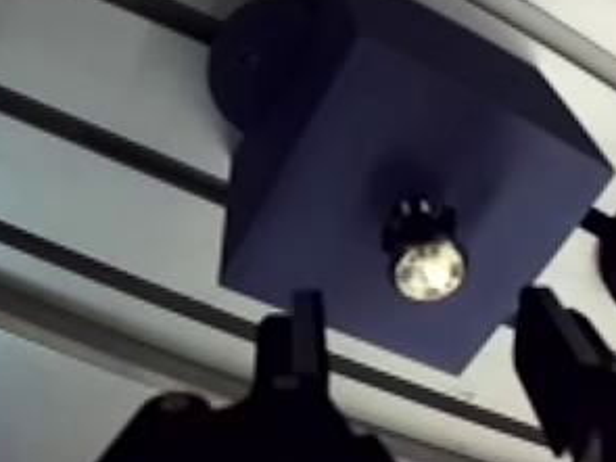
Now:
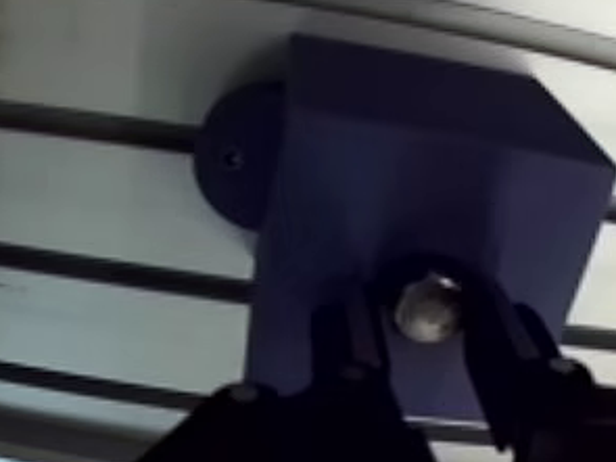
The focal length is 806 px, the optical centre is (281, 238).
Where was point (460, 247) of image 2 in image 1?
[460, 208]
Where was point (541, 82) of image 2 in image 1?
[542, 73]
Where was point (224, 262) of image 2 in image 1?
[203, 155]
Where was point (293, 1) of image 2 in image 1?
out of view
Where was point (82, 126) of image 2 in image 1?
out of view
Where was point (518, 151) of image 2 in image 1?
[538, 130]
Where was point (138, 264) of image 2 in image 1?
[115, 135]
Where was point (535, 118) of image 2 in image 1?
[546, 105]
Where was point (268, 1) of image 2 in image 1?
out of view
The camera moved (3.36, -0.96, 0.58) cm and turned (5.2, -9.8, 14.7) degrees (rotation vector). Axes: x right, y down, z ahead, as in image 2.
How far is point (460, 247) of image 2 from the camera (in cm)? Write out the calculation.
Same point in image 1: (460, 208)
Lens distortion: small
Without the rotation = (460, 208) rotated by (-5.2, 9.8, -14.7) degrees = (605, 216)
Disparity in x = 605 - 460 = 145 px
Pixels from centre = 605 - 281 = 324 px
Depth = (focal length · move right - pixels from centre · move ahead) / disparity = (806 · 3.36 - 324 · 0.58) / 145 = (2708.16 - 187.92) / 145 = 2520.24 / 145 = 17.4 cm
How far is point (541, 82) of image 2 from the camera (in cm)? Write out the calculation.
Same point in image 1: (542, 73)
Lens distortion: too large to triangulate
Estimated depth ≈ 22.9 cm
